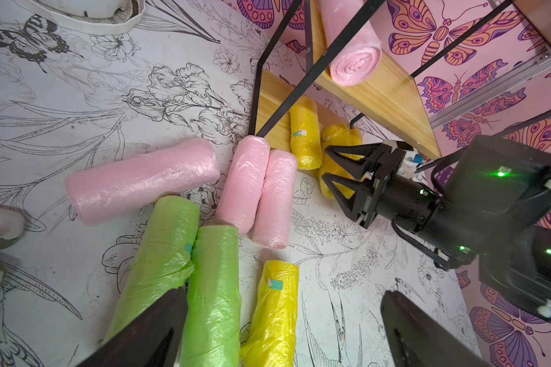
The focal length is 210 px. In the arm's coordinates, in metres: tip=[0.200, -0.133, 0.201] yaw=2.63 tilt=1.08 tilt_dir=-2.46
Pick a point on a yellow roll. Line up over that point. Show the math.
Yellow roll: at (267, 352)
Where the gripper would land: (198, 302)
Offset right in the picture ≈ 0.081 m
Offset up in the picture ≈ -0.045 m
Picture right, in the arm's axes = (cos(yaw), sin(yaw)) = (cos(2.63), sin(2.63)) = (-0.872, 0.490)
Picture up, in the arm's axes = (-sin(yaw), cos(yaw)) = (-0.490, -0.872)
Move = offset right × picture right + offset up × picture up = 0.081 × (-0.872, 0.490) + (-0.045) × (-0.490, -0.872) = (-0.049, 0.079) m
New position = tip + move = (0.200, -0.133) + (-0.049, 0.079) = (0.151, -0.054) m
Distance to move = √((-0.049)² + 0.079²) = 0.093 m
Already lined up (within 0.02 m)? 0.093 ≥ 0.02, so no
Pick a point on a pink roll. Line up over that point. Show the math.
Pink roll: at (109, 190)
Where the gripper would land: (198, 302)
Offset right in the picture ≈ -0.098 m
Offset up in the picture ≈ 0.089 m
Picture right, in the arm's axes = (cos(yaw), sin(yaw)) = (cos(2.63), sin(2.63)) = (-0.872, 0.490)
Picture up, in the arm's axes = (-sin(yaw), cos(yaw)) = (-0.490, -0.872)
Move = offset right × picture right + offset up × picture up = -0.098 × (-0.872, 0.490) + 0.089 × (-0.490, -0.872) = (0.042, -0.126) m
New position = tip + move = (0.200, -0.133) + (0.042, -0.126) = (0.242, -0.259) m
Distance to move = √(0.042² + (-0.126)²) = 0.133 m
Already lined up (within 0.02 m)? 0.133 ≥ 0.02, so no
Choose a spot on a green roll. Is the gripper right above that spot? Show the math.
Green roll: at (163, 266)
Where the gripper would land: (198, 302)
Offset right in the picture ≈ -0.038 m
Offset up in the picture ≈ 0.028 m
Picture right, in the arm's axes = (cos(yaw), sin(yaw)) = (cos(2.63), sin(2.63)) = (-0.872, 0.490)
Picture up, in the arm's axes = (-sin(yaw), cos(yaw)) = (-0.490, -0.872)
Move = offset right × picture right + offset up × picture up = -0.038 × (-0.872, 0.490) + 0.028 × (-0.490, -0.872) = (0.019, -0.043) m
New position = tip + move = (0.200, -0.133) + (0.019, -0.043) = (0.219, -0.176) m
Distance to move = √(0.019² + (-0.043)²) = 0.047 m
Lined up (within 0.02 m)? 0.047 ≥ 0.02, so no
